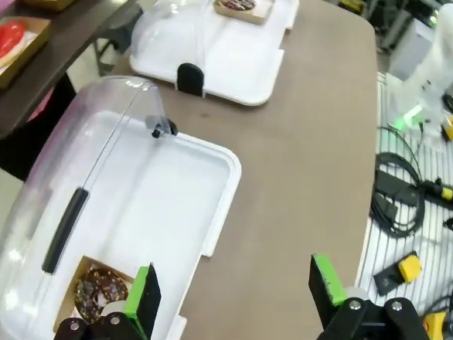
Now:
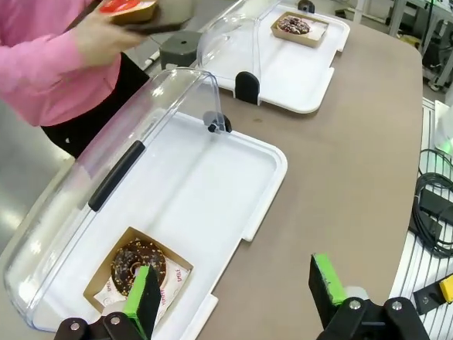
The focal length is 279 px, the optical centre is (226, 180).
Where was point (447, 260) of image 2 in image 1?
[404, 240]
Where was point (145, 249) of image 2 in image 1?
[105, 279]
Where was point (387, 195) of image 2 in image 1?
[345, 190]
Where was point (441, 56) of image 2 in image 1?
[386, 18]
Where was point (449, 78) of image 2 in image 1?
[394, 40]
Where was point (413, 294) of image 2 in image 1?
[373, 277]
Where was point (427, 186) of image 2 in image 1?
[381, 166]
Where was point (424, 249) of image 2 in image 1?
[380, 232]
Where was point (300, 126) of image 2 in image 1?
[251, 119]
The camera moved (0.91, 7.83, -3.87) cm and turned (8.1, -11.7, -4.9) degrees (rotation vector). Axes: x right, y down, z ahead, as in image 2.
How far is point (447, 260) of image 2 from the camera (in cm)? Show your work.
Same point in image 1: (404, 240)
Lens distortion: too large to triangulate
Depth: about 52.1 cm
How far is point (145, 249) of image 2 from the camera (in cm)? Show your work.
Same point in image 1: (105, 279)
Lens distortion: too large to triangulate
Depth: about 41.1 cm
